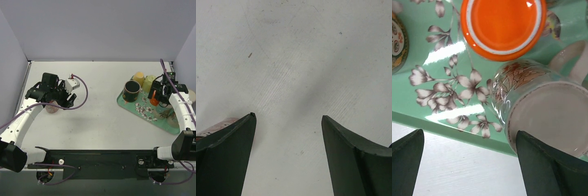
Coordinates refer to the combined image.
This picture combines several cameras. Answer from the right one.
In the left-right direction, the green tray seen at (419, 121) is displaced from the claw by 85 mm to the left.
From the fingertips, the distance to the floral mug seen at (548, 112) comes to 66 mm.
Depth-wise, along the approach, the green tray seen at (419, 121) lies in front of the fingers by 97 mm.
